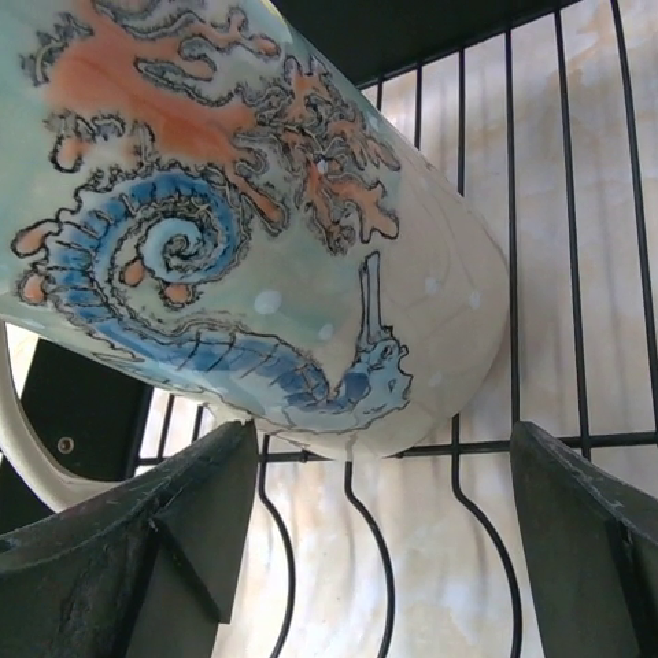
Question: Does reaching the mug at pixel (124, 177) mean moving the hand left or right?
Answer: left

